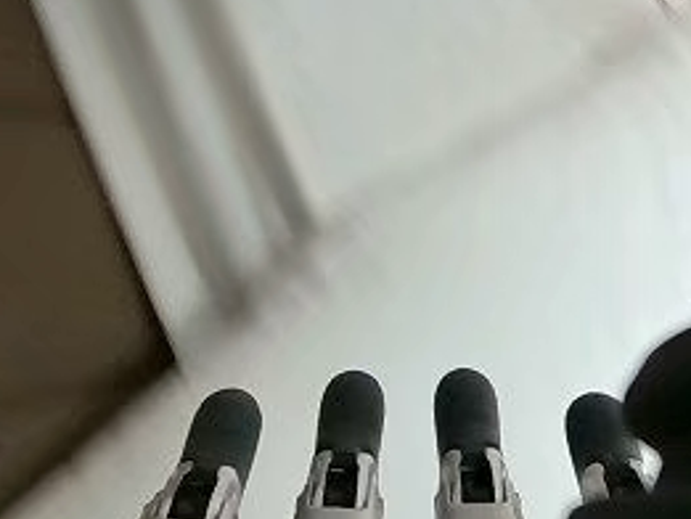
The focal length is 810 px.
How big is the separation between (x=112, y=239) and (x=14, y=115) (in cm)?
11.5

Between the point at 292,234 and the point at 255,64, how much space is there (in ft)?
0.412

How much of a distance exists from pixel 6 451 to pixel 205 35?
302 mm

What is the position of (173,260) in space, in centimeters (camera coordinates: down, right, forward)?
(-0.2, -12.1, 57.7)

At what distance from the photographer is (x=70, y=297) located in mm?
562

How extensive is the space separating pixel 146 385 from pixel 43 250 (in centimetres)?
11.7

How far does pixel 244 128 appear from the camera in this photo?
21.86 inches

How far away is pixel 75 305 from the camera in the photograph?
0.562m

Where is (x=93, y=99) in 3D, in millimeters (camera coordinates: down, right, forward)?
(-126, -194, 625)

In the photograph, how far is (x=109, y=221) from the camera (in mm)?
608

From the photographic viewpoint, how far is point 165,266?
581mm

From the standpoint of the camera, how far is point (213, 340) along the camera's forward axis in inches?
21.91

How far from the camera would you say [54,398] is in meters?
0.529

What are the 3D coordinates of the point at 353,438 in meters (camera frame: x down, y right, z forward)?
(0.029, 0.001, 0.134)

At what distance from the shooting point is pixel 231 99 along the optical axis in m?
0.562

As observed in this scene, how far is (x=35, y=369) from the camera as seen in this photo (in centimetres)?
53.1
